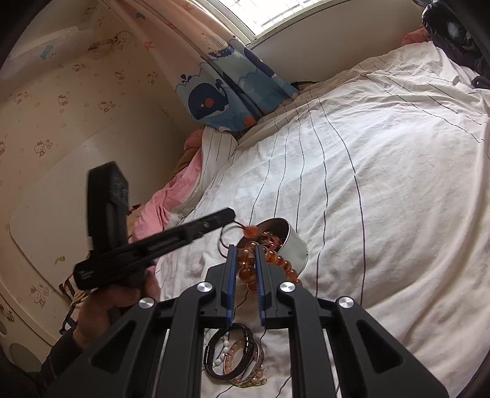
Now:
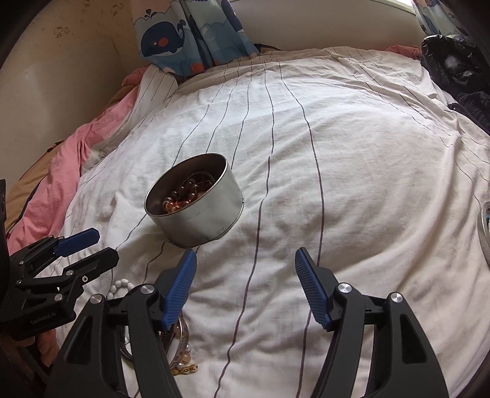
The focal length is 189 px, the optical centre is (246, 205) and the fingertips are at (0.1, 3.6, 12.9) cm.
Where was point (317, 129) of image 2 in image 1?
[361, 173]
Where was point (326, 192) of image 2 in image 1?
[367, 238]
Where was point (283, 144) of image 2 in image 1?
[335, 195]
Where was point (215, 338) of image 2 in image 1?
[283, 358]
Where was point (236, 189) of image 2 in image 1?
[301, 244]
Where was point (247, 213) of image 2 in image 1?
[309, 265]
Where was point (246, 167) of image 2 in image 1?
[308, 222]
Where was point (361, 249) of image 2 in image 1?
[395, 283]
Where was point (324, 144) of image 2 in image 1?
[368, 188]
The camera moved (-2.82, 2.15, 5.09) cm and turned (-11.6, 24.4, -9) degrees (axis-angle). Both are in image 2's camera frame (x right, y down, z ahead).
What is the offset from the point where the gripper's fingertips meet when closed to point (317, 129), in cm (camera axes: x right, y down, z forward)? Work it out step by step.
Match in image 1: (361, 173)
Lens distortion: too large to triangulate
Depth ≈ 22.7 cm
Right of the camera ≈ 9.6 cm
Down from the camera ≈ -10.3 cm
Offset = (right, down, depth) - fingertips = (9.6, -10.3, 22.7) - (0.1, 3.6, 12.9) = (9.5, -13.9, 9.8) cm
Between the fingers? no
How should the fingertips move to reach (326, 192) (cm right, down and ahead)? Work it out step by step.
Match in image 1: (367, 238)
Lens distortion: too large to triangulate
Depth ≈ 15.6 cm
Right of the camera ≈ 7.1 cm
Down from the camera ≈ -1.1 cm
Offset = (right, down, depth) - fingertips = (7.1, -1.1, 15.6) - (0.1, 3.6, 12.9) = (7.0, -4.7, 2.7) cm
Between the fingers? no
